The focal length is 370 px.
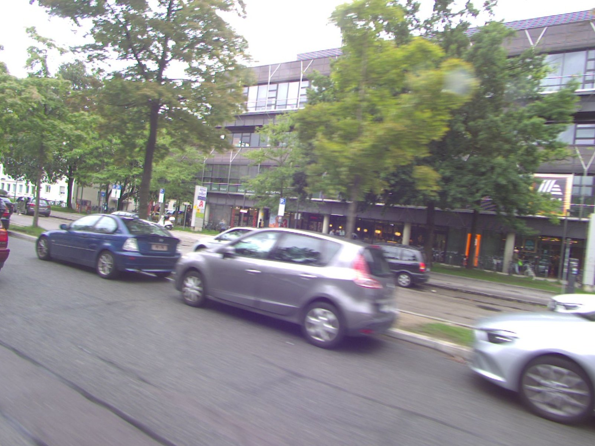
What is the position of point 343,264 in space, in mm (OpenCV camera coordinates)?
(679, 587, 5340)

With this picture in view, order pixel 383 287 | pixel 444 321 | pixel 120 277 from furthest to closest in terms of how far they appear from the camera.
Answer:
pixel 120 277 > pixel 444 321 > pixel 383 287

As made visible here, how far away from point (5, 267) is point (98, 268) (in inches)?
93.8

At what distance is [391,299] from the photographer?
568 cm

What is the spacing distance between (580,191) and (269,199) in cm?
2459

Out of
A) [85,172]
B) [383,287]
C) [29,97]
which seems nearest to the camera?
[383,287]

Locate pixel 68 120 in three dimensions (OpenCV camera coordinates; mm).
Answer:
(-10297, -4423, 16667)

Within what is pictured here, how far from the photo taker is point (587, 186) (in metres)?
25.5

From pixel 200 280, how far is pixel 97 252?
3.28 m

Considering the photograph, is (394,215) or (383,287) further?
(394,215)

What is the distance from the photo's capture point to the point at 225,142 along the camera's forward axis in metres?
12.9

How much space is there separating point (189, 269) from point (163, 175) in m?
26.8

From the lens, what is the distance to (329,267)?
5.37m

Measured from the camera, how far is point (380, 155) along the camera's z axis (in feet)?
26.2

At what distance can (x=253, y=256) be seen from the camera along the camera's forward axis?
6884 mm

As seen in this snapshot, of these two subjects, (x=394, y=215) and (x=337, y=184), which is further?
(x=394, y=215)

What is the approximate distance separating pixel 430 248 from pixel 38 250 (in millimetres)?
19710

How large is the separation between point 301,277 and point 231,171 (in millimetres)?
37138

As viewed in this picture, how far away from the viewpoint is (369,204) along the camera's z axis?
90.4 ft

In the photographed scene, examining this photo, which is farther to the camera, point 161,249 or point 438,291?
point 438,291

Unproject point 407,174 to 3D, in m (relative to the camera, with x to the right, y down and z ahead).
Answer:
(5.10, -2.18, 17.13)

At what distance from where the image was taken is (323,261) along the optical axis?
5.54m

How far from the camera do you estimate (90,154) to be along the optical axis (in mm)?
41341
